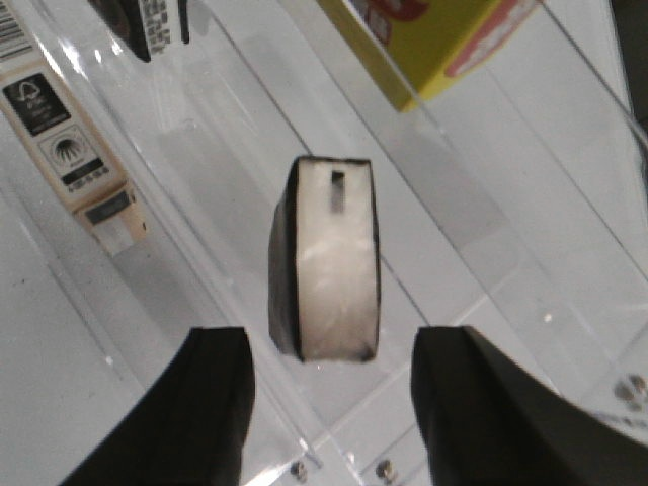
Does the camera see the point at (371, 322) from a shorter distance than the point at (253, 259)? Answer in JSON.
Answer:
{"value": true}
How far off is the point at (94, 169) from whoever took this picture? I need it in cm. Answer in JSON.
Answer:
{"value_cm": 18.5}
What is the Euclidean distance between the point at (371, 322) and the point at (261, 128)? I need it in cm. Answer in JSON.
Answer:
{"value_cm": 19.5}
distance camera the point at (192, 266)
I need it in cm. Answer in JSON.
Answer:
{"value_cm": 27.2}
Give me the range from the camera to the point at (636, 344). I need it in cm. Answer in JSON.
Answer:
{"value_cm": 15.7}
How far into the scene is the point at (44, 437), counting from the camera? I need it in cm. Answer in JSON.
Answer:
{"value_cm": 23.7}
